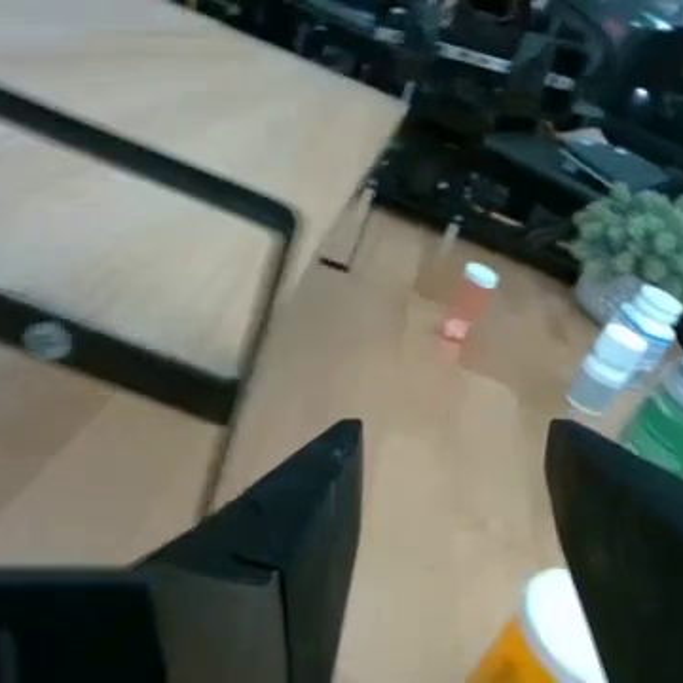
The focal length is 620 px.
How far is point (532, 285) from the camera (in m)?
0.714
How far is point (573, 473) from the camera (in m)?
0.088
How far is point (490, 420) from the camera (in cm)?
42.6
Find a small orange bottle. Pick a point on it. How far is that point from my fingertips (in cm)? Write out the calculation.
Where the fingertips would meet: at (450, 455), depth ≈ 11.0 cm
Small orange bottle: at (479, 283), depth ≈ 47.3 cm
Forward = object depth − fingertip depth = 47.3 − 11.0 = 36.3 cm
Right of the fingertips ≈ 5.5 cm
Down from the fingertips ≈ -6.9 cm
Straight-line distance = √(forward² + right² + down²) = √(36.3² + 5.5² + (-6.9)²) = 37.4 cm
